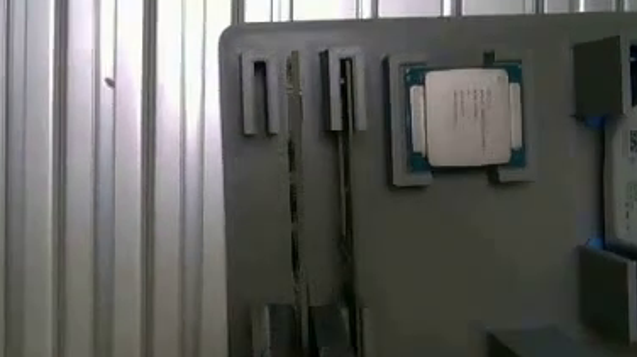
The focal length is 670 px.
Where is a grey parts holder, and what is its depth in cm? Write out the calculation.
Pixel: (463, 256)
Opposite edges: (225, 211), (600, 201)
Apparent size = √((600 - 225)² + (211 - 201)²) = 375 px
Physical size ≈ 17.3 cm
Distance = focal length · physical size / apparent size = 670 · 17.3 / 375 = 30.9 cm
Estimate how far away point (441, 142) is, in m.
0.289
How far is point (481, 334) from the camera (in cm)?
30.3
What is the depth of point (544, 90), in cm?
30.5
